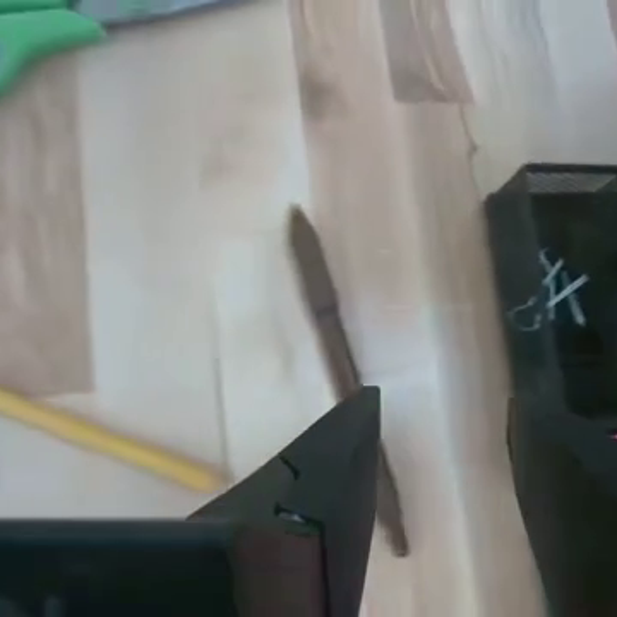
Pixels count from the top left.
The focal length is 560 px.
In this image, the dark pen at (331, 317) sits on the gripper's left.
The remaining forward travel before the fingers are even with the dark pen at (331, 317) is 11.6 cm.
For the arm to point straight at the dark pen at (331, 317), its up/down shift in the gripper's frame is 2.6 cm down.
